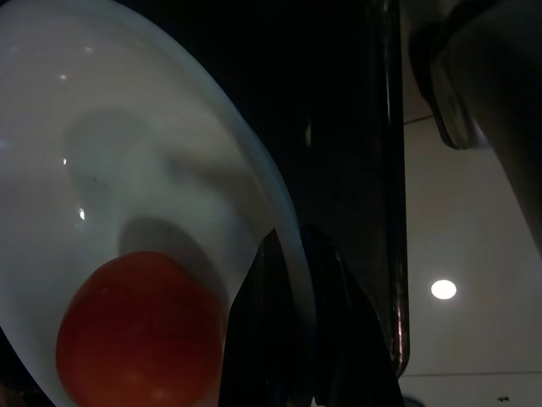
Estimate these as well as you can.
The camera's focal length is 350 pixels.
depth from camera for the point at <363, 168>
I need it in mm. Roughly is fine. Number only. 217
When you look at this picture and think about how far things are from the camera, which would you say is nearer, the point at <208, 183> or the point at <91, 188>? point at <208, 183>
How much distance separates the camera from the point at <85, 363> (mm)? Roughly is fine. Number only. 107
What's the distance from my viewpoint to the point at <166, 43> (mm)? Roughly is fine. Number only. 66
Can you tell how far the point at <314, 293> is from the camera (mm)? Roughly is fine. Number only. 71
